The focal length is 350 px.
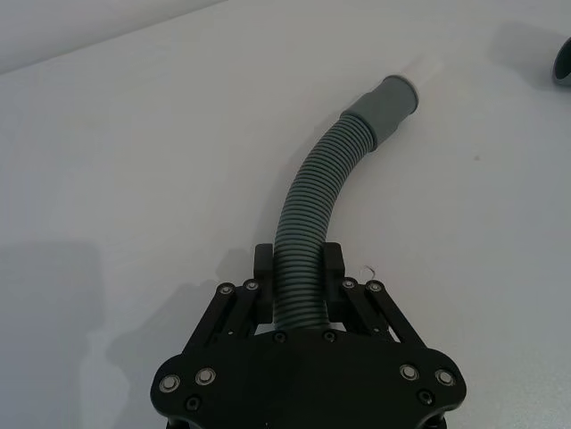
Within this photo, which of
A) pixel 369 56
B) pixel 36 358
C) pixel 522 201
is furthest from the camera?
pixel 369 56

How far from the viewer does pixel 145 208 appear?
17.0cm

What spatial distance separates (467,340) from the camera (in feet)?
0.48

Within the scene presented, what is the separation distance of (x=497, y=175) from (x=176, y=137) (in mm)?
170

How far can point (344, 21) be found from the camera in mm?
225

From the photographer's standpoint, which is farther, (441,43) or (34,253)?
(441,43)

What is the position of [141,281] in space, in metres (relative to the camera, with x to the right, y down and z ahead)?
(-0.064, 0.029, 0.156)

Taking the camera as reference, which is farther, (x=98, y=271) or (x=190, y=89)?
(x=190, y=89)

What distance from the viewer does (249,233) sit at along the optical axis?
0.17 meters

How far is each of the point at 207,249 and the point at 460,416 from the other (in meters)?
0.12

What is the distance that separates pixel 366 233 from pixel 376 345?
0.07 meters

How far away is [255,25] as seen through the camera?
8.71 inches

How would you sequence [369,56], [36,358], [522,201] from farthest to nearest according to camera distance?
1. [369,56]
2. [522,201]
3. [36,358]

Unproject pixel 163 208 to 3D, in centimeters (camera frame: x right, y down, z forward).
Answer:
(-5.9, -0.3, 17.1)

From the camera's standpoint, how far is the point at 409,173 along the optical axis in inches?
7.10

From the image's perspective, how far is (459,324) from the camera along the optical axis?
14.9cm

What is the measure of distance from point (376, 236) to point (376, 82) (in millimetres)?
101

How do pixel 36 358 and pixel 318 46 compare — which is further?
pixel 318 46

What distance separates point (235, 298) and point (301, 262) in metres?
0.03

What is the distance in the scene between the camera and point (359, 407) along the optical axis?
0.09m

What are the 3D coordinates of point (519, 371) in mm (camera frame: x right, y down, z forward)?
(96, 64, 143)

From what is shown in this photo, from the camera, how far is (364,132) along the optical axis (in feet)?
0.56

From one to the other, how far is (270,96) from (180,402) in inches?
6.34
